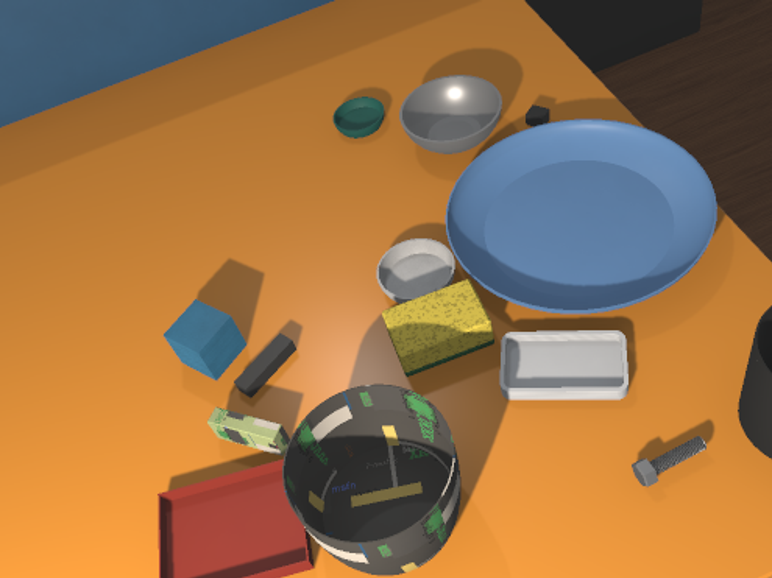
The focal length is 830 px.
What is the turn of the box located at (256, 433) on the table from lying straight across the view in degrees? 22
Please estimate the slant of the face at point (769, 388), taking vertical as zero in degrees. 0
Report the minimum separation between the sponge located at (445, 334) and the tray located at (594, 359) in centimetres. 1
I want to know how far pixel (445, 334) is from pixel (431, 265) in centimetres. 11
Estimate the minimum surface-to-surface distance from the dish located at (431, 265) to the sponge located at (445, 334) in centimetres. 1
